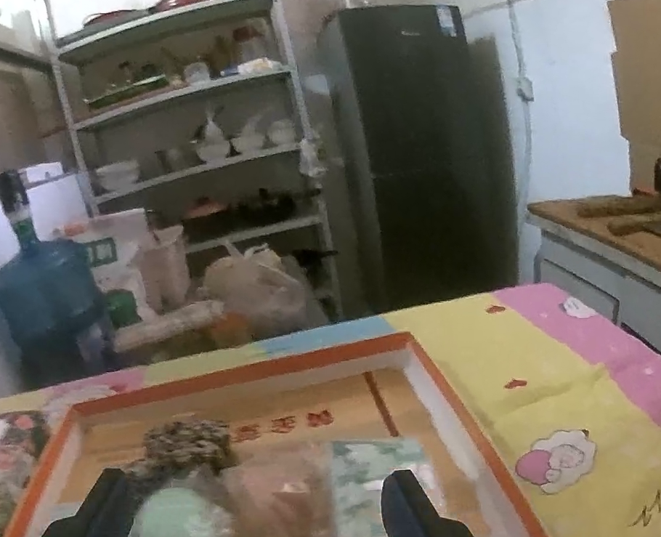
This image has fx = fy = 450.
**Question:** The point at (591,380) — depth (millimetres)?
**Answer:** 306

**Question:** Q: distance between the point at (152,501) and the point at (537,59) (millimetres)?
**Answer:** 1971

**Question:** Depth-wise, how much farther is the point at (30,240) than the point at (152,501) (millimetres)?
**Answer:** 693

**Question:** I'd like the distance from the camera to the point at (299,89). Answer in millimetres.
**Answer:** 1828

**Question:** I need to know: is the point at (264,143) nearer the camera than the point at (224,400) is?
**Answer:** no

